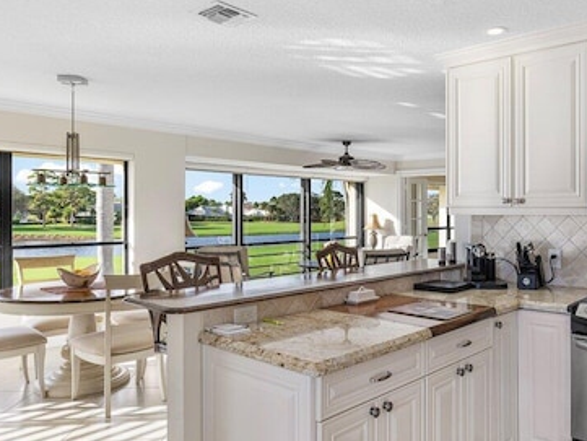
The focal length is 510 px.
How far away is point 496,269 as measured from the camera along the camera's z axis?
339 cm

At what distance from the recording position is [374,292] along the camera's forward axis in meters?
2.86

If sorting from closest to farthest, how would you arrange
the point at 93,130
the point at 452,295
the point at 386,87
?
1. the point at 452,295
2. the point at 386,87
3. the point at 93,130

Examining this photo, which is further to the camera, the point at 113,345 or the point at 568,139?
the point at 113,345

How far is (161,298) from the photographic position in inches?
91.3

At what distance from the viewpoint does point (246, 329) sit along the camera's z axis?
7.12ft

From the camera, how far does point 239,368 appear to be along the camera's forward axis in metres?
2.01

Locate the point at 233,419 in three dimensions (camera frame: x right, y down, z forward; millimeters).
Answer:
(-221, 769, 2035)

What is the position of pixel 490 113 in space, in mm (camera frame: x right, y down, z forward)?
(1275, -694, 3143)

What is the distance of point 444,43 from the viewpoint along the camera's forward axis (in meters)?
3.14

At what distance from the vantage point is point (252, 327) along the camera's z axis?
87.1 inches

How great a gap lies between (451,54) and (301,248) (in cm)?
575

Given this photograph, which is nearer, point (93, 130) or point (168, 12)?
point (168, 12)

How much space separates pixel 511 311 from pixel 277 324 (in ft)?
4.34

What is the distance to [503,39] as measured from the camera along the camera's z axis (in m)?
3.01

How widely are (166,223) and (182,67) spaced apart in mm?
2947

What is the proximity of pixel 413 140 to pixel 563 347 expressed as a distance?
204 inches

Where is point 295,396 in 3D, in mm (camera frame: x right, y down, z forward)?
(14, 604, 1773)

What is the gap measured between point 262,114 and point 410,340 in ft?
13.6

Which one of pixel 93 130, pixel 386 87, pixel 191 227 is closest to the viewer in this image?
pixel 386 87

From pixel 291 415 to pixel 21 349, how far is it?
3061 millimetres

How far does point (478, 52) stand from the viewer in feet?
10.4

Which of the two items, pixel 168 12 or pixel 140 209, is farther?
pixel 140 209
